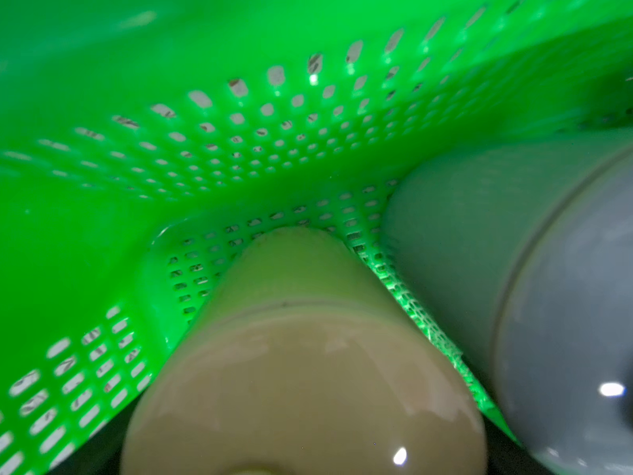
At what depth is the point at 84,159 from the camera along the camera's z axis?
2.43 inches

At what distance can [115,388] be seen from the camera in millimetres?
114

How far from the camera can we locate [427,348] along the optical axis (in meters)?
0.058

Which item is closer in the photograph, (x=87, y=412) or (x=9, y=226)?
(x=9, y=226)

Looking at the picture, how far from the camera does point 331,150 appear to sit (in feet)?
0.320

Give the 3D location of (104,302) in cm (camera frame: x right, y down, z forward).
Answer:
(-9.4, 2.7, 11.4)

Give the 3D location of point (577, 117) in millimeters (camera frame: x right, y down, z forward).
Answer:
(112, -49, 119)

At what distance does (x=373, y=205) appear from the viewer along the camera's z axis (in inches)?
5.03

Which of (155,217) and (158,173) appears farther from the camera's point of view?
(155,217)

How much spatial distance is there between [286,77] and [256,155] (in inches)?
1.42

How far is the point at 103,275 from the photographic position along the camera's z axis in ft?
0.365

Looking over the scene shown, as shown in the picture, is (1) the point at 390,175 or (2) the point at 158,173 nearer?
(2) the point at 158,173

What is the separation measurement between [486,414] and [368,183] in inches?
3.47

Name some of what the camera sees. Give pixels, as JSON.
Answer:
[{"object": "tea canister", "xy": [302, 369]}]

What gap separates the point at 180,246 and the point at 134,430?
8.9cm

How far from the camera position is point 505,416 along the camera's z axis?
0.066 meters

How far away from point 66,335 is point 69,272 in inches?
0.94

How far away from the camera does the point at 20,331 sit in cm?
8.4
